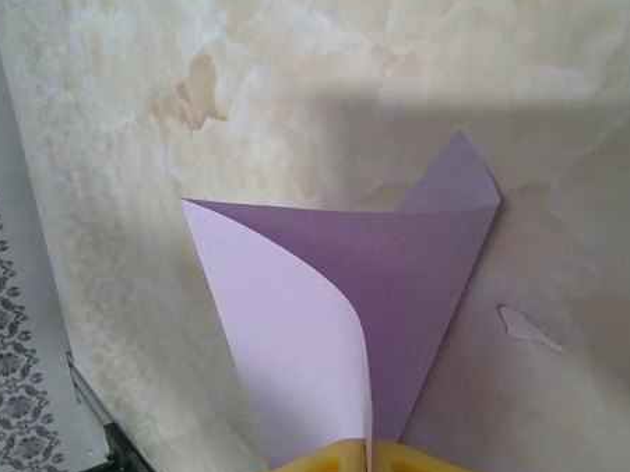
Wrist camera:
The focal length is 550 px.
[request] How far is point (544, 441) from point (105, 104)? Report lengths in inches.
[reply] 12.1 inches
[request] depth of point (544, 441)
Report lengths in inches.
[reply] 4.5 inches
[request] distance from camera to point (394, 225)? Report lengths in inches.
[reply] 4.5 inches
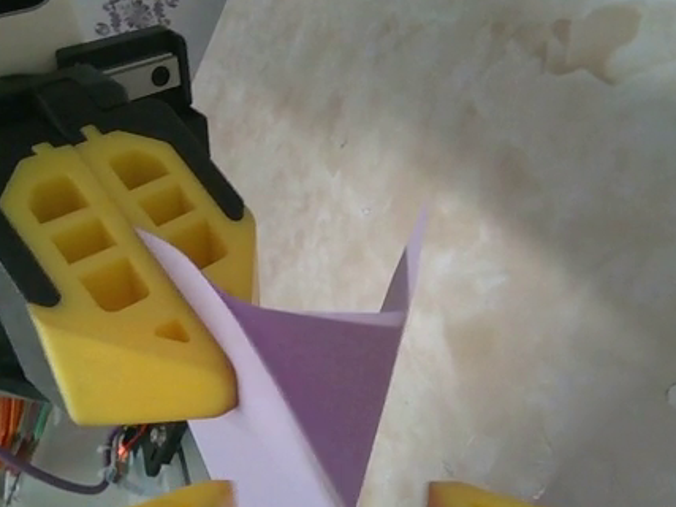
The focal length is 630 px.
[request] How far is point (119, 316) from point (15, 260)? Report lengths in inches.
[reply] 0.9 inches
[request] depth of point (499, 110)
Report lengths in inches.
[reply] 10.0 inches
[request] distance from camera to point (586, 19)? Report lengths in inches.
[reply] 8.9 inches
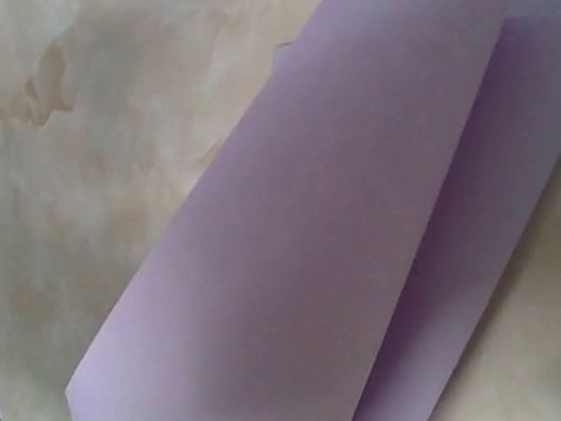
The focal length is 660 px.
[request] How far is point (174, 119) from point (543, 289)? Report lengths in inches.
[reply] 4.4 inches
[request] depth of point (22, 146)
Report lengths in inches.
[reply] 10.8 inches
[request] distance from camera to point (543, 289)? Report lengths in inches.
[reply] 4.1 inches
